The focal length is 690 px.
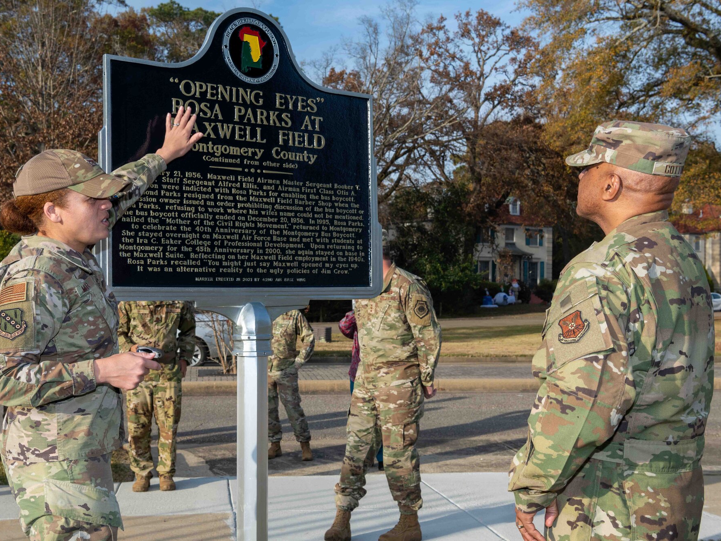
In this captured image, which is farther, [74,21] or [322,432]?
[74,21]

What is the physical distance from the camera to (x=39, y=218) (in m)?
2.55

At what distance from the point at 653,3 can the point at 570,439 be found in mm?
23254

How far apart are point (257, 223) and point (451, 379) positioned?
8659 millimetres

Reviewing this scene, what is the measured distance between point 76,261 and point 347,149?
6.20 ft

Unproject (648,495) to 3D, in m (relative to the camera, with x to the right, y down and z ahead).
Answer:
(0.91, 0.71, 2.20)

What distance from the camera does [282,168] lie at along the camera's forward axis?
3.70 m

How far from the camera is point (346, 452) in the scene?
4.39 meters

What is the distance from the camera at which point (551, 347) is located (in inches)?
86.2

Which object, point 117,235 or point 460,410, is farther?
point 460,410

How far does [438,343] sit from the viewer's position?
4.57 metres

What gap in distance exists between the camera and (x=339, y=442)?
7888 mm

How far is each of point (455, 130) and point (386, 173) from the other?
2.86 metres

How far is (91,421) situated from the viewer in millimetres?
2426

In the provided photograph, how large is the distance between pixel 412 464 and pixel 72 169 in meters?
2.79

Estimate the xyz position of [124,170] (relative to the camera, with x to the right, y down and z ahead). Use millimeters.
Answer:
(-1012, -429, 2955)

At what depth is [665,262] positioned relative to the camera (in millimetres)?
2251

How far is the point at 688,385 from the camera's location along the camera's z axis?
224 centimetres

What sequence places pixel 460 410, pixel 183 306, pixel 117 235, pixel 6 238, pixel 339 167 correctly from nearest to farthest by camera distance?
pixel 117 235 < pixel 339 167 < pixel 183 306 < pixel 460 410 < pixel 6 238

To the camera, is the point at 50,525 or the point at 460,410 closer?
the point at 50,525

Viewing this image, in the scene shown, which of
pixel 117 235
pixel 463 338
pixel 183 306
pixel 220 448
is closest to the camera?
pixel 117 235

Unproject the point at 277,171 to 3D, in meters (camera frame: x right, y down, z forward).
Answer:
(-0.44, -0.52, 3.68)

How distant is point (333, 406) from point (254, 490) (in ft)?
22.8
